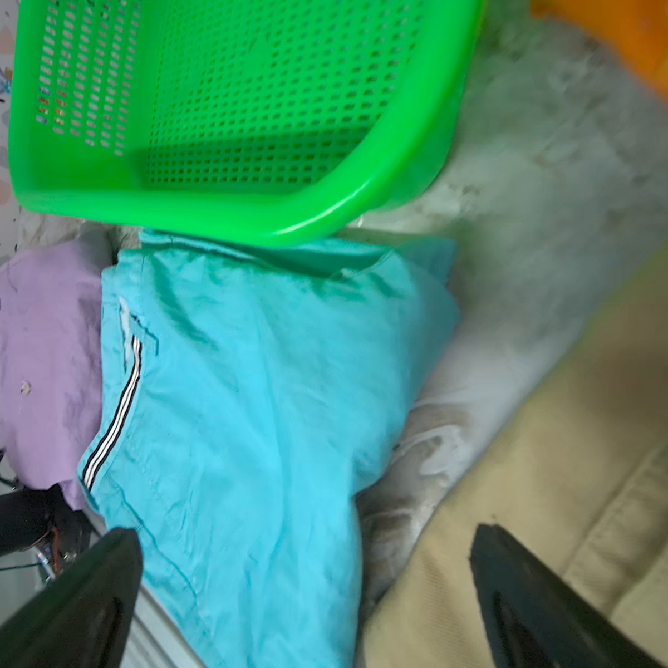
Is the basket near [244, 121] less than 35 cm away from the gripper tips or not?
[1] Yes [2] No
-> 1
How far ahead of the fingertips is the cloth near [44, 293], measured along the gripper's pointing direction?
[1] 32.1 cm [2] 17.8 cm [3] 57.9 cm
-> 1
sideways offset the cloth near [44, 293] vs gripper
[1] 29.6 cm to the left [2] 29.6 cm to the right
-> 1
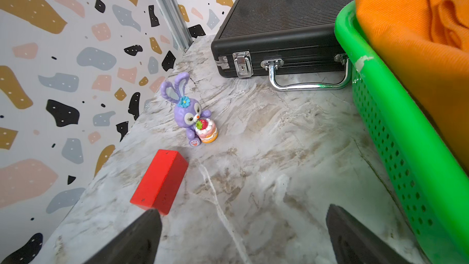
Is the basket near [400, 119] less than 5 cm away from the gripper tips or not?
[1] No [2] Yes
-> 1
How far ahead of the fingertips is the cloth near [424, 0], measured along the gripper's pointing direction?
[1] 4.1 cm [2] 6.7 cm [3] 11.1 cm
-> 3
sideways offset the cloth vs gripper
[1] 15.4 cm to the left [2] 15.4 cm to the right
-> 2
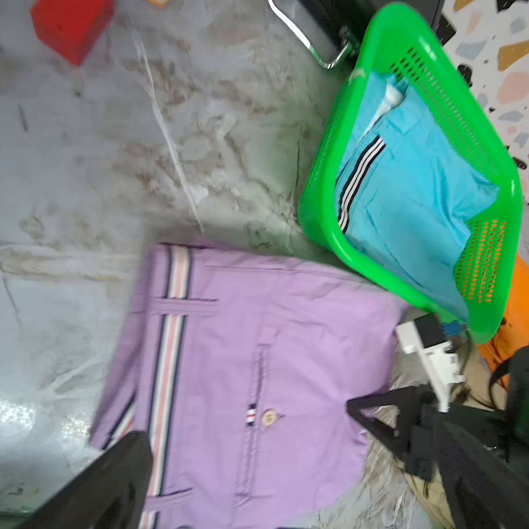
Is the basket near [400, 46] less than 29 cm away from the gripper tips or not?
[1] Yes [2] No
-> 2
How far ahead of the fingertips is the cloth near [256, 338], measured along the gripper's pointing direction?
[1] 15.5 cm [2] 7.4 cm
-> 1
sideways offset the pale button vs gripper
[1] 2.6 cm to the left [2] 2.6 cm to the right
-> 1
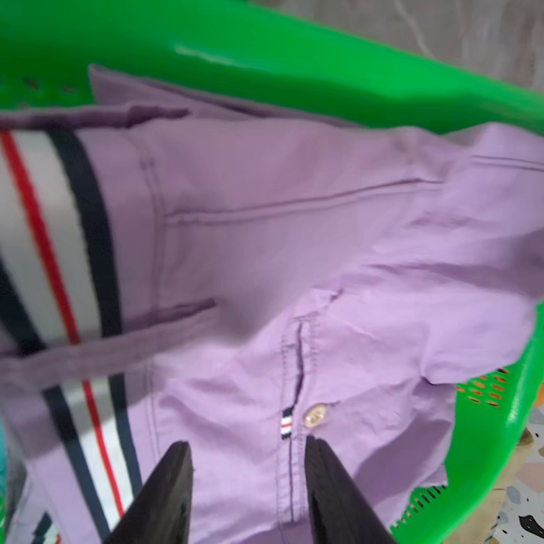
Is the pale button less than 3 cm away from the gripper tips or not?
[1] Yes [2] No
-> 2
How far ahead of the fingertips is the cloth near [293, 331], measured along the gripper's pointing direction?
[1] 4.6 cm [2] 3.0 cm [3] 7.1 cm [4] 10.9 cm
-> 1
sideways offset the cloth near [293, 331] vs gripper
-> 1.8 cm to the right
